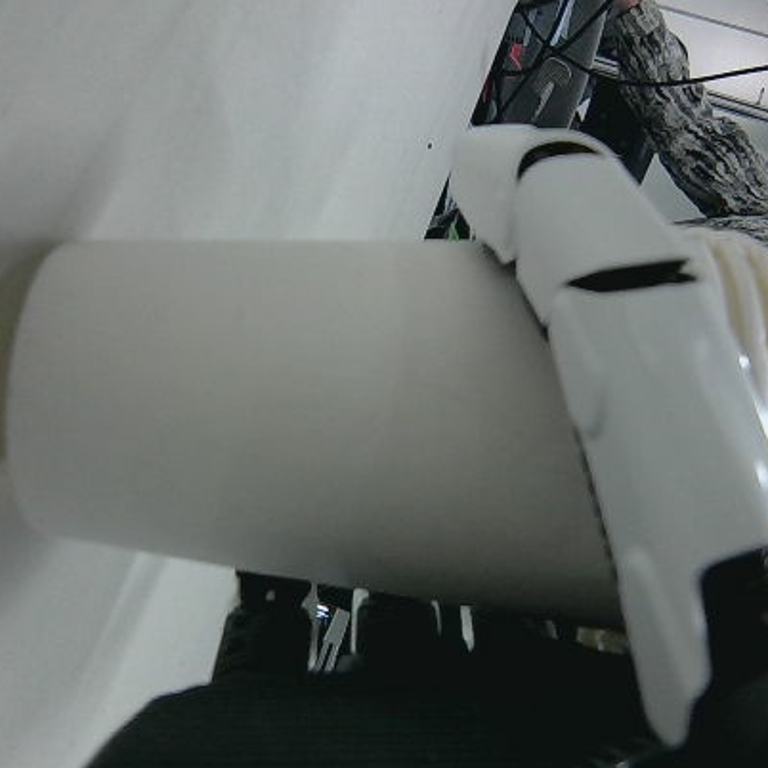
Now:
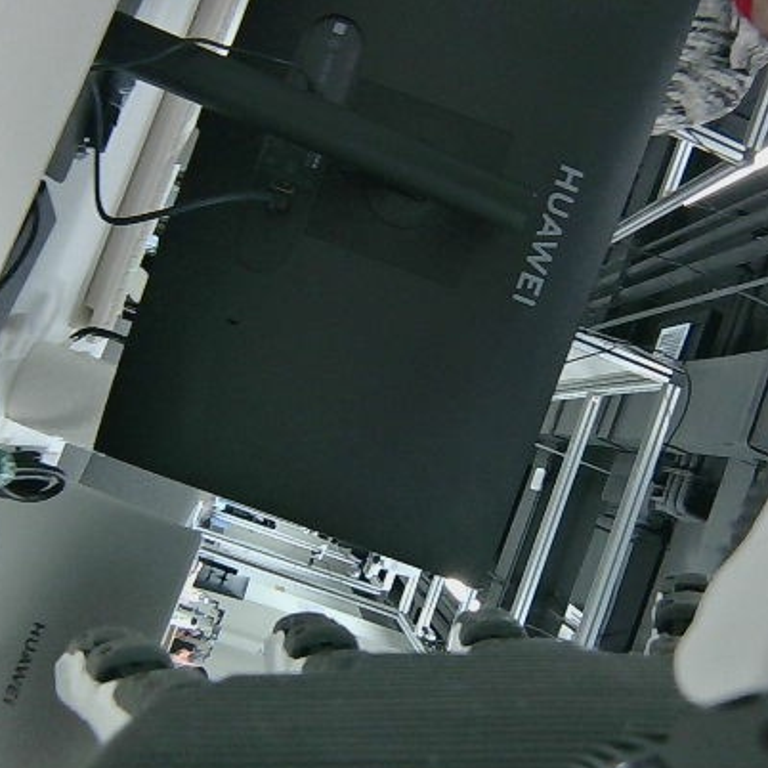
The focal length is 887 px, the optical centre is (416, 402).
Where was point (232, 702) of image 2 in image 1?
on the gripper
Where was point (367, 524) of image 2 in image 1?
out of view
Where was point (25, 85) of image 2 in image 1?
hidden
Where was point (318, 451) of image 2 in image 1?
out of view
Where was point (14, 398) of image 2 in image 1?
out of view
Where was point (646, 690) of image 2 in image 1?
on the gripper
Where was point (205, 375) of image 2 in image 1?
out of view
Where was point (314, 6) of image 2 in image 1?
hidden
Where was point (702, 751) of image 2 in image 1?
on the gripper
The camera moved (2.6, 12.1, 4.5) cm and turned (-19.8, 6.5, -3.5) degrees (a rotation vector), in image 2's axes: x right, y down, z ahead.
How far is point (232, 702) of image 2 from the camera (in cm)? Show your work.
Same point in image 1: it moves with the camera, so can't triangulate
Depth ≈ 10.2 cm
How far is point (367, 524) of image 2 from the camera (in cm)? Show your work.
Same point in image 1: out of view, so can't triangulate
Depth ≈ 66.5 cm
